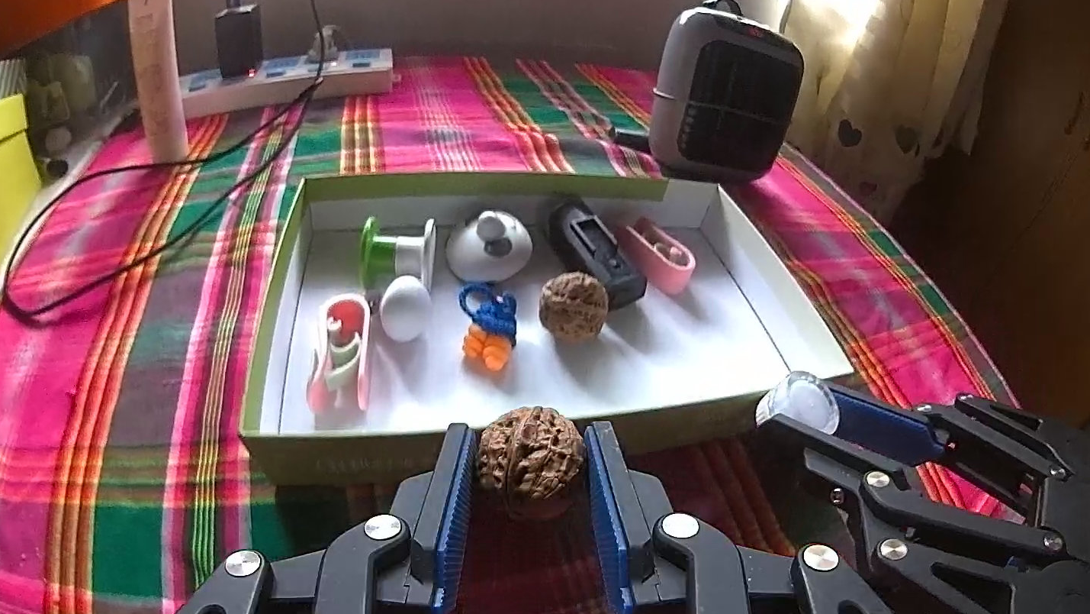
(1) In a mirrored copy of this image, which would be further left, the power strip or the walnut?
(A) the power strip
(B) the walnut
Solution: (B)
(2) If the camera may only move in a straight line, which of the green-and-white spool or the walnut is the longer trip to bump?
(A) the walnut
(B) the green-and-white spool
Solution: (B)
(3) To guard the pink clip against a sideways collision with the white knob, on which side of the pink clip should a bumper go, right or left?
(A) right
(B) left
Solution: (B)
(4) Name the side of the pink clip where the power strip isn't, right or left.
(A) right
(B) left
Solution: (A)
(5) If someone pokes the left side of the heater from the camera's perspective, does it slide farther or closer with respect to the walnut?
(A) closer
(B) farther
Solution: (B)
